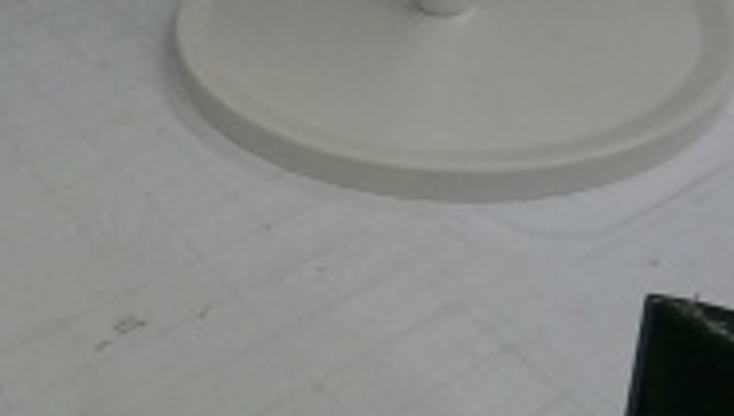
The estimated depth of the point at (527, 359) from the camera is 9.1 inches.
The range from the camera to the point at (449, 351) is 9.1 inches.
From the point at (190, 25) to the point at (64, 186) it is 3.8 inches.
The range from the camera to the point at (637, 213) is 10.9 inches.
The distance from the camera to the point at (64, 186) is 11.0 inches.
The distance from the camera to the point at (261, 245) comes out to 10.2 inches.
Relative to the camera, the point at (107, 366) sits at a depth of 8.6 inches.
